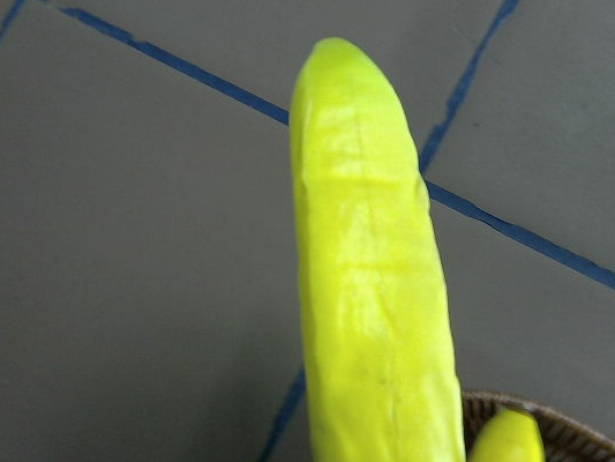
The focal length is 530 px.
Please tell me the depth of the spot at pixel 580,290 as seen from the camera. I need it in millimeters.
The z-distance from the camera to the spot at pixel 580,290 is 346 millimeters.
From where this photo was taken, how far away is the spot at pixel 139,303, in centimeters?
The spot at pixel 139,303 is at a depth of 42.1 centimeters.
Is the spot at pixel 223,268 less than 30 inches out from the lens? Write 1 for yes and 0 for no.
1
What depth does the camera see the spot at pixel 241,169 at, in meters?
The camera is separated from the spot at pixel 241,169 by 0.417 meters.
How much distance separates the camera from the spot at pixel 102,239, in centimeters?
The estimated depth of the spot at pixel 102,239 from the camera is 43.7 centimeters.
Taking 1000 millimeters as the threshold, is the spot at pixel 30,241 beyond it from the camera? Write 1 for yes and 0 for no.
0
